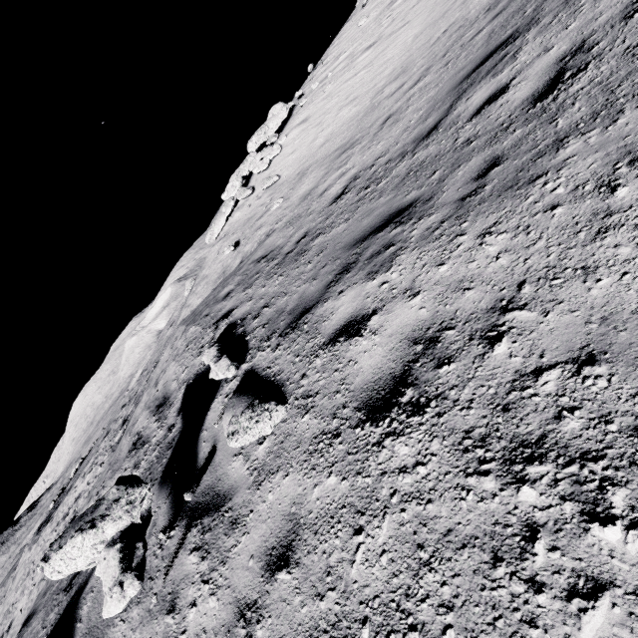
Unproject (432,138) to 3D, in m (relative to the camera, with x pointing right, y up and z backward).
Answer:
(1.92, 3.08, -5.43)

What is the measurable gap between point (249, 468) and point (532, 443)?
2.47 meters

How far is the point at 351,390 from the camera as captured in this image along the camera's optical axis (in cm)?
282

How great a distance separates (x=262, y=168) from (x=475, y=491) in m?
15.1

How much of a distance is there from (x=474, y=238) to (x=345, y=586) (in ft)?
9.11

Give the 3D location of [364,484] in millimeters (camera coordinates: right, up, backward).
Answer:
(309, -1130, -2172)

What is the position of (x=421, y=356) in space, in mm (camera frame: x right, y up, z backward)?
(802, -293, -2504)

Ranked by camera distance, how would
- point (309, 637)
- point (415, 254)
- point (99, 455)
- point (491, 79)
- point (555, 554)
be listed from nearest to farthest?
point (555, 554)
point (309, 637)
point (415, 254)
point (491, 79)
point (99, 455)

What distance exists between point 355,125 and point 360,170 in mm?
4222

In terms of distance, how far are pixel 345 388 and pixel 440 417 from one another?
97 centimetres

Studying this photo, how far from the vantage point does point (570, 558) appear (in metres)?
1.32

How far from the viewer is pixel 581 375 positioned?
1680 mm

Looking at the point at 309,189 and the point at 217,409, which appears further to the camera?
the point at 309,189

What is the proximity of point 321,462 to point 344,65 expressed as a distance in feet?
62.8

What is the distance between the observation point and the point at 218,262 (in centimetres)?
1242

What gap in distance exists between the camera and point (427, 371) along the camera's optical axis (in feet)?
7.81

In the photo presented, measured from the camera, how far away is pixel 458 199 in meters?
3.50

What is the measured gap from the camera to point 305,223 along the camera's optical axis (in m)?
7.56

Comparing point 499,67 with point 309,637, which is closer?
point 309,637

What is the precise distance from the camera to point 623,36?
3.26m

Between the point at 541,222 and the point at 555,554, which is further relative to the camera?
the point at 541,222

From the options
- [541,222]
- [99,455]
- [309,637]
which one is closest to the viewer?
[309,637]

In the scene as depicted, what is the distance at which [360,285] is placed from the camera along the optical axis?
3.76 m
